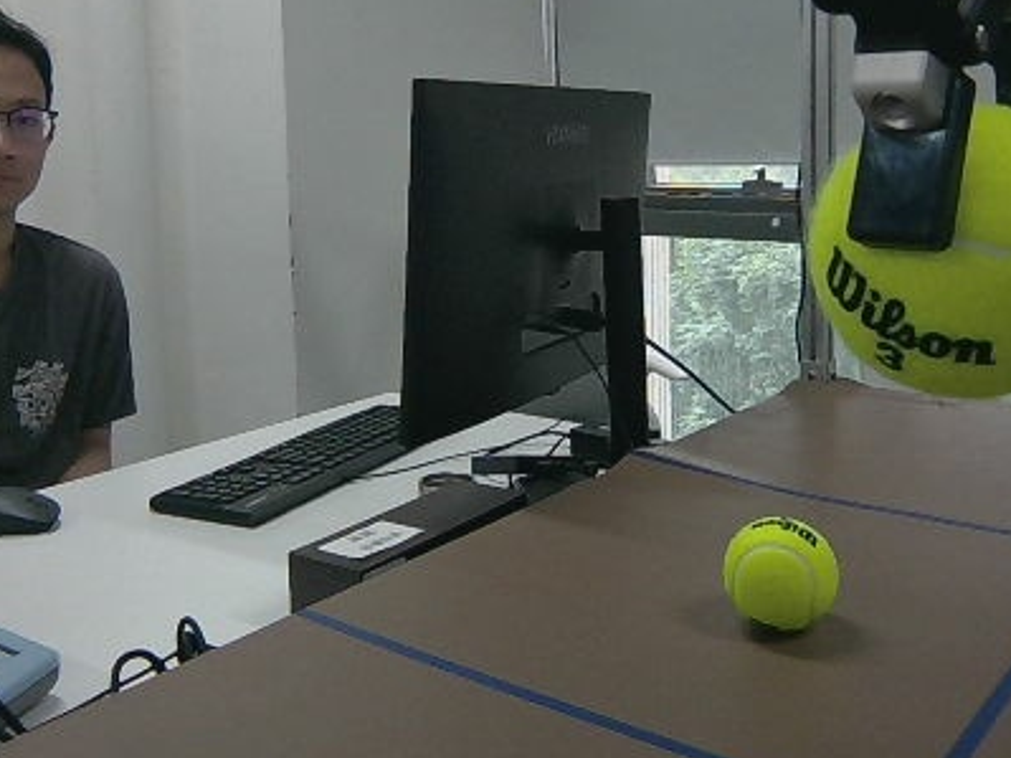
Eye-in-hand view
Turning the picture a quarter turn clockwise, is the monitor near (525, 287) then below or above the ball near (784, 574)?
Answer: Above
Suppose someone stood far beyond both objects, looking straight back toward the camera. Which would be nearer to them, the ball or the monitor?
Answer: The monitor
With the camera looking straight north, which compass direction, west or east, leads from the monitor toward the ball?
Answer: East
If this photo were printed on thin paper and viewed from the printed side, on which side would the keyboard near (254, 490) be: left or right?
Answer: Left
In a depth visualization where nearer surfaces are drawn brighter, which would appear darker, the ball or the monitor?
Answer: The monitor
